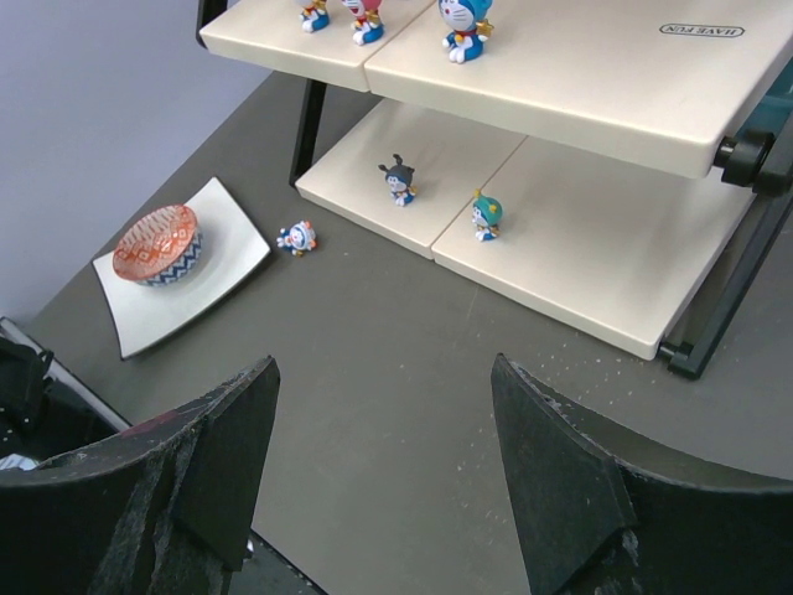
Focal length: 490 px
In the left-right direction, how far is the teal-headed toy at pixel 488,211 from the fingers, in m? 0.091 meters right.
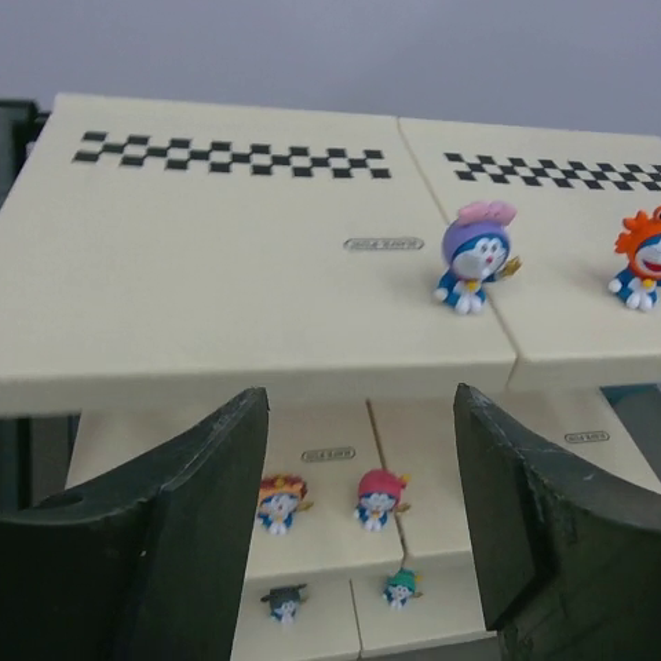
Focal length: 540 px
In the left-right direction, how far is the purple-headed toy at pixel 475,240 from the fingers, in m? 0.048 meters right.
